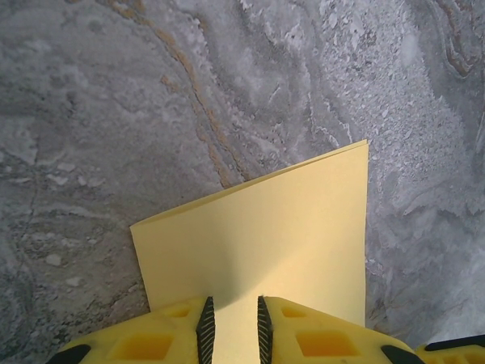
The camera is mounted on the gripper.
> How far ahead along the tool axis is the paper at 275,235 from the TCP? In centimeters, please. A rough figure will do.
2
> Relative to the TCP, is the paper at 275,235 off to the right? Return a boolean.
True
